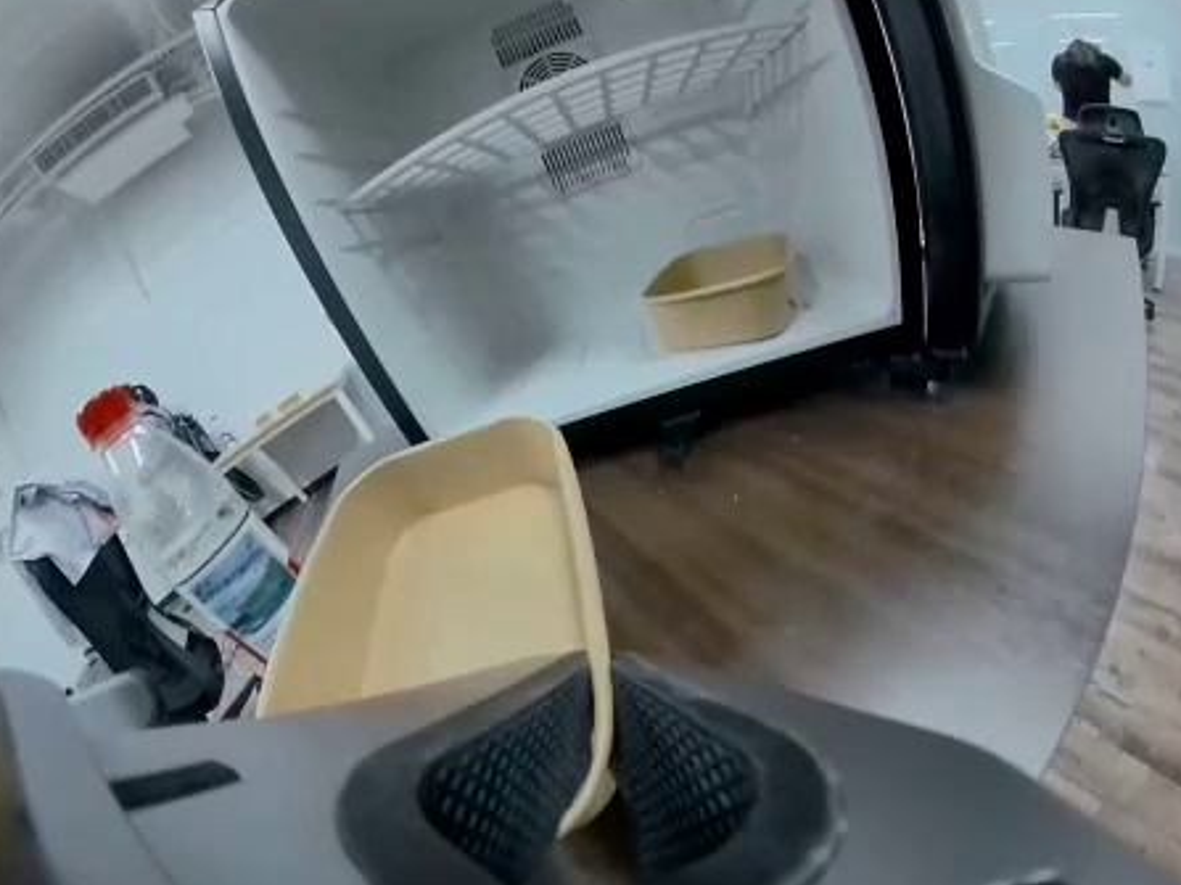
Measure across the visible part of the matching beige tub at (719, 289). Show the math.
True size: about 10.2 cm
Opposite edges: (649, 312), (789, 281)
Size in the image = sqrt((789 - 649)^2 + (312 - 281)^2) = 143 px
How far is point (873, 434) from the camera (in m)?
0.240
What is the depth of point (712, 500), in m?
0.252
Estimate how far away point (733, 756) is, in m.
0.063
